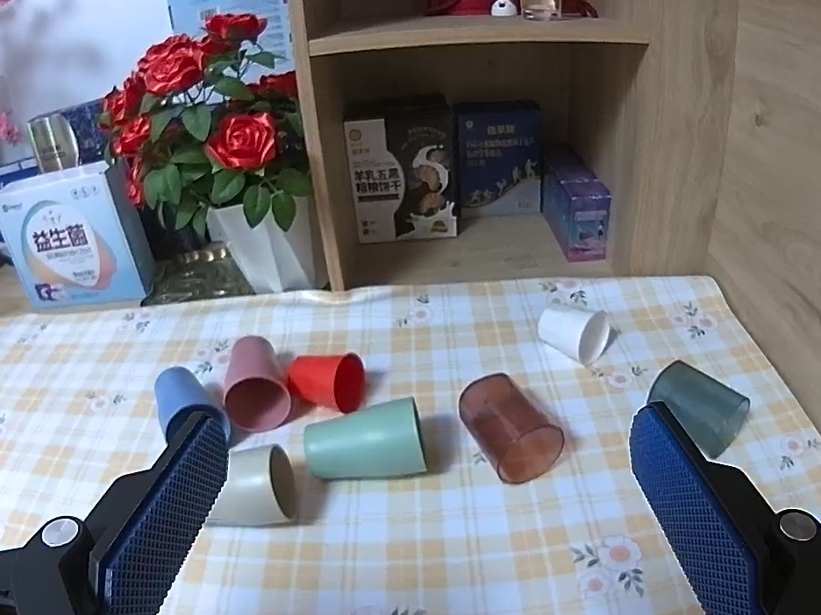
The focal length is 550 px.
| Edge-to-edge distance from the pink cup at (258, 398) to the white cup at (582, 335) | 11.5 in |
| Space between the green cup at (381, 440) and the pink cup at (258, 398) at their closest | 3.0 in |
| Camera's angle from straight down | 55° |
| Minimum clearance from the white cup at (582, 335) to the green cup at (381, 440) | 8.3 in |
